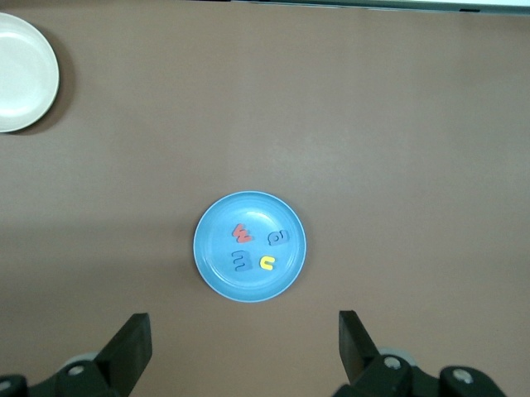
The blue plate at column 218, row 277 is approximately 19.9 cm in width.
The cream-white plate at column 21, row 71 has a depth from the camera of 55.2 cm.
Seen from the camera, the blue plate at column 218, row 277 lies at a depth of 57.2 cm.
